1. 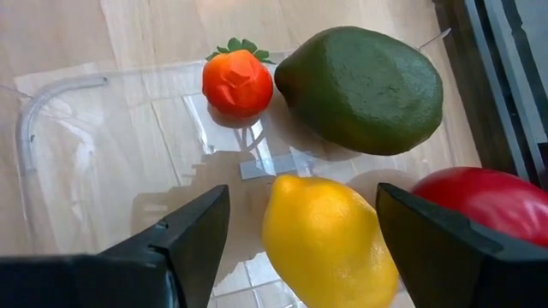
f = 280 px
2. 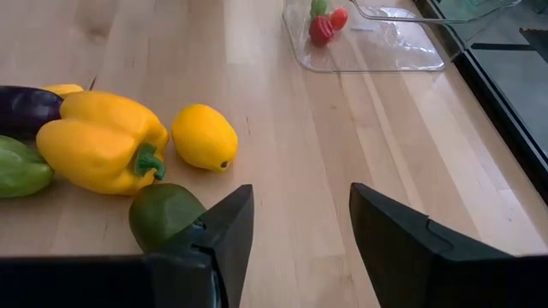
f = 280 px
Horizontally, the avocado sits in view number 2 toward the left.
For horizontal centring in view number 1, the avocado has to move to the left.
